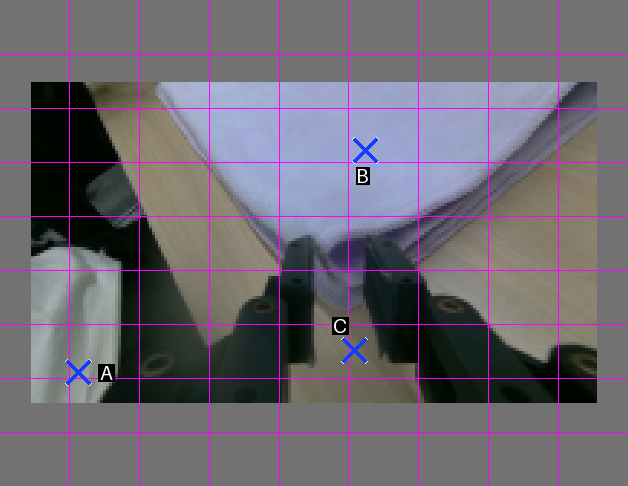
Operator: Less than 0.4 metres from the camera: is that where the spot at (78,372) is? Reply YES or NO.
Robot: YES.
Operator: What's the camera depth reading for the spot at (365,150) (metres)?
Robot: 0.183
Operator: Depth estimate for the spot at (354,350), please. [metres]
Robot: 0.136
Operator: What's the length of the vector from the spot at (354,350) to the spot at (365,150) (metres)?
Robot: 0.119
